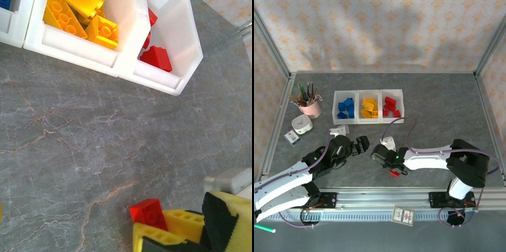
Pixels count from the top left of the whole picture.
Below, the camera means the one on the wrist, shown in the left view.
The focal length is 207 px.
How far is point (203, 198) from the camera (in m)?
0.334
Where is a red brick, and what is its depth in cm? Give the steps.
Position in the image: (147, 212)
Edges: (132, 221), (162, 213)
Apparent size = sqrt((162 - 132)^2 + (221 - 213)^2) = 31 px
Physical size ≈ 3.6 cm
Depth = focal length * physical size / apparent size = 207 * 3.6 / 31 = 24.0 cm
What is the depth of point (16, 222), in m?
0.182
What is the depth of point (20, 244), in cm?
17.9
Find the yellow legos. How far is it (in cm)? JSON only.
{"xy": [82, 21], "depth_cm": 27.2}
